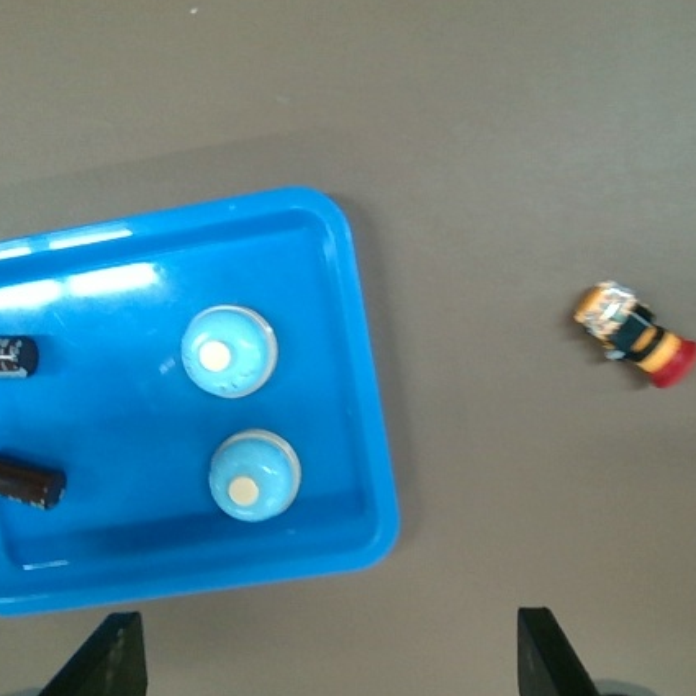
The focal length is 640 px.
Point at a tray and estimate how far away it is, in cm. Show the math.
Location: (108, 293)
Edges: (106, 224), (170, 593)
Apparent span = sqrt((170 - 106)**2 + (593 - 224)**2) = 375 px
Real span ~ 26.2 cm
Distance = focal length * real span / apparent span = 640 * 26.2 / 375 = 44.7 cm
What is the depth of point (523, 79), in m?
0.41
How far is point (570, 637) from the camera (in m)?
0.48
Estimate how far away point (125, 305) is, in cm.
45.0
